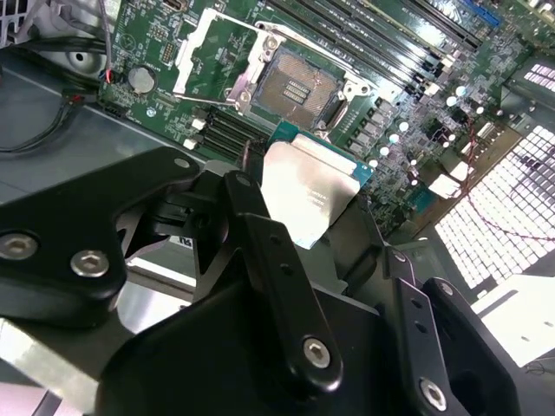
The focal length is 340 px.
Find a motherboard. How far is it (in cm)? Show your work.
Position in the image: (390, 80)
Endpoints: (125, 117), (498, 117)
Size in the image = 498 - 125 = 373 px
Real size ≈ 31.4 cm
Depth = focal length × real size / size in the image = 340 × 31.4 / 373 = 28.6 cm
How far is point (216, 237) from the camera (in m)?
0.107
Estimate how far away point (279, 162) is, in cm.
13.9
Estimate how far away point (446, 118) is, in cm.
28.8
